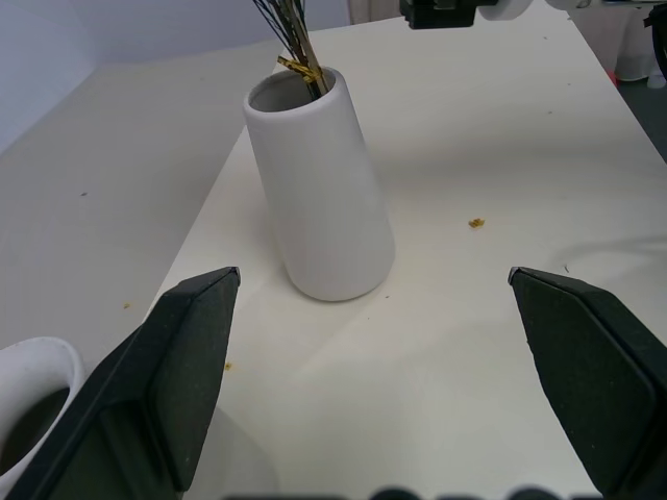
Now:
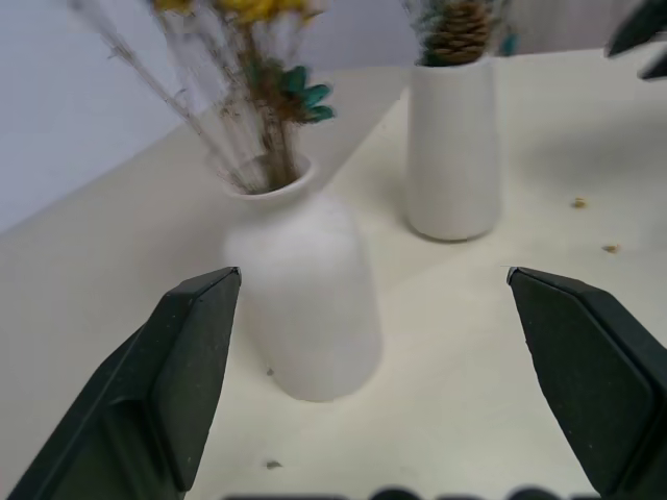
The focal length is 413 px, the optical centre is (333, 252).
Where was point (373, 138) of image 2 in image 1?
[240, 151]
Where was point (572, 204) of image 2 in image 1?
[470, 222]
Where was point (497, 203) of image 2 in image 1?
[390, 243]
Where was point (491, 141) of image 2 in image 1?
[367, 182]
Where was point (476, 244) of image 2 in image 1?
[374, 300]
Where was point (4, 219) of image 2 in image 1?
out of view
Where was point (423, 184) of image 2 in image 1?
[295, 247]
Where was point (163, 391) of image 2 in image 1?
on the gripper
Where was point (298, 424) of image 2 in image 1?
out of view
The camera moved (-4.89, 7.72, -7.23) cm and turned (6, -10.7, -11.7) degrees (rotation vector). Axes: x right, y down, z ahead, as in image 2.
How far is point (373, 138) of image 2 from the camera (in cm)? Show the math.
In image 1: (240, 151)
Lens distortion: small
Corrected for the turn = (240, 151) rotated by (-6, 10.7, 11.7) degrees = (336, 189)
Disparity in y = 189 − 138 = 51 px
Pixels from centre = 189 − 252 = -63 px
Depth = (focal length × move down − pixels from centre × move ahead) ÷ disparity = (413 × 7.72 − (-63) × (-7.23)) ÷ 51 = (3188.36 − 455.49) ÷ 51 = 2732.87 ÷ 51 = 53.6 cm
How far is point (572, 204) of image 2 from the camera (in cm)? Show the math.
In image 1: (470, 222)
Lens distortion: small
Corrected for the turn = (470, 222) rotated by (-6, 10.7, 11.7) degrees = (561, 304)
Disparity in y = 304 − 204 = 100 px
Pixels from centre = 304 − 252 = 52 px
Depth = (focal length × move down − pixels from centre × move ahead) ÷ disparity = (413 × 7.72 − 52 × (-7.23)) ÷ 100 = (3188.36 − (-375.96)) ÷ 100 = 3564.32 ÷ 100 = 35.6 cm
